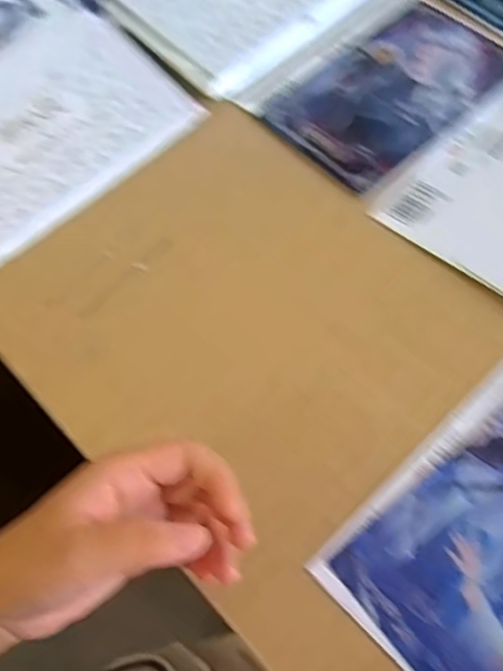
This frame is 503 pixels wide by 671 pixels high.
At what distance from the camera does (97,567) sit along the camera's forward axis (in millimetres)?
250

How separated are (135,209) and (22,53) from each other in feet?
0.539

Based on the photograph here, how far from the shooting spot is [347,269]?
1.293ft

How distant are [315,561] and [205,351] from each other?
0.452ft

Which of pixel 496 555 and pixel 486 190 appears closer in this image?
pixel 496 555

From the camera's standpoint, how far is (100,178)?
1.489 ft

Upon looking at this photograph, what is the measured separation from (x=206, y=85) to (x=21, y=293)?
0.650ft

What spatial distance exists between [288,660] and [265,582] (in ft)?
0.129

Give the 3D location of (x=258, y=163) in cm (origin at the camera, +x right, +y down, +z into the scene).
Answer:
(0.6, -11.5, 44.4)

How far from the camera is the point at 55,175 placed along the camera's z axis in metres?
0.452

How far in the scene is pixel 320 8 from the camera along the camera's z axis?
0.505 meters

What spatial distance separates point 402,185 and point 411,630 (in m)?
0.280

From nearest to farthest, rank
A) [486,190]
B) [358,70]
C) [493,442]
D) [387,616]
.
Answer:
1. [387,616]
2. [493,442]
3. [486,190]
4. [358,70]

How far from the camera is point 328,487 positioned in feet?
1.092

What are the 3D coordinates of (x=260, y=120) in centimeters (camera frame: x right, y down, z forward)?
(0.8, -15.2, 47.0)

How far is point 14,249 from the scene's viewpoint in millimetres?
437

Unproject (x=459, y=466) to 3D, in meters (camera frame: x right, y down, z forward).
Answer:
(0.112, 0.071, 0.327)

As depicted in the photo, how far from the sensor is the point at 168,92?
0.483m

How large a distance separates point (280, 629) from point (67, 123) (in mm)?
364

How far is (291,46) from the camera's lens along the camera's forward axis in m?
0.498

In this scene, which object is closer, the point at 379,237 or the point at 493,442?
the point at 493,442

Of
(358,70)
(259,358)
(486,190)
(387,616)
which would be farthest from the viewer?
(358,70)

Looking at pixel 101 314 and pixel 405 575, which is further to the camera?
pixel 101 314
